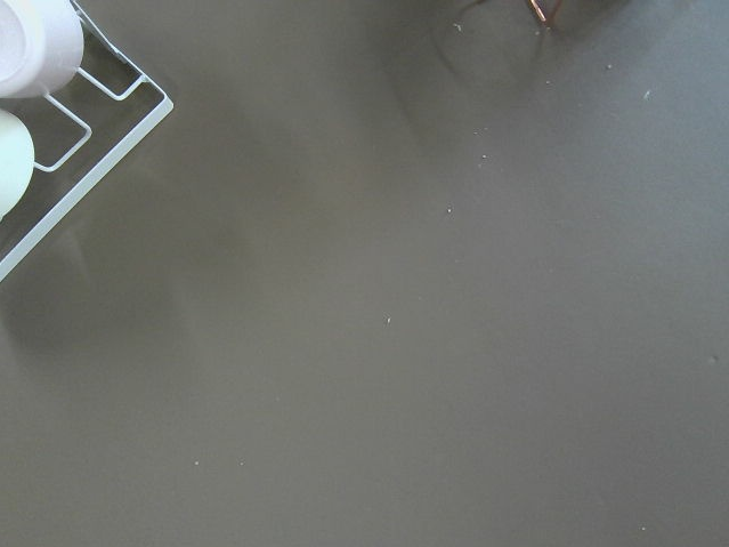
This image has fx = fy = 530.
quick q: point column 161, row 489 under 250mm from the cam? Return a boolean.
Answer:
false
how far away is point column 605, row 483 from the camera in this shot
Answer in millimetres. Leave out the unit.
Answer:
349
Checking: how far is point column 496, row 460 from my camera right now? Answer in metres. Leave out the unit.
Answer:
0.353
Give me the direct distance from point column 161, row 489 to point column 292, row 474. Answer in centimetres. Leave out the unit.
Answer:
8.9
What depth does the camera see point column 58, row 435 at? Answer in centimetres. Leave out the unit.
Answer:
36.4
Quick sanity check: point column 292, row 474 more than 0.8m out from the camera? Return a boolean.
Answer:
false
